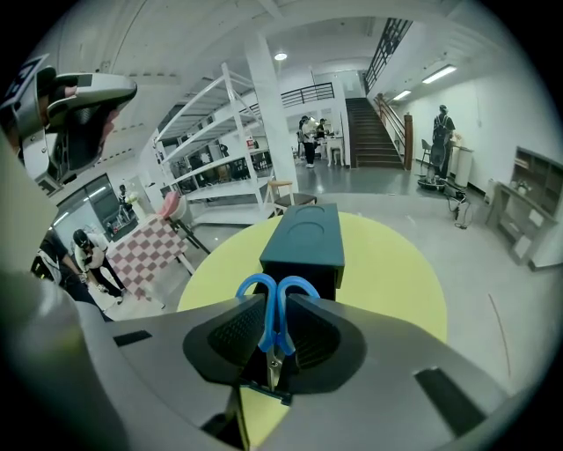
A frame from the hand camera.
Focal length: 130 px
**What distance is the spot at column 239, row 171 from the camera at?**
Somewhere near 9.5ft.

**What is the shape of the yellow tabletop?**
The yellow tabletop is round.

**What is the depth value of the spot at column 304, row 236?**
0.9ft.

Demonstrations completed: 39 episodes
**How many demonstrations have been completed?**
A total of 39 episodes have been completed.

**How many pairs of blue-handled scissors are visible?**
One pair

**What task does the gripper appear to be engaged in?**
The gripper appears to be picking up or placing a pair of scissors.

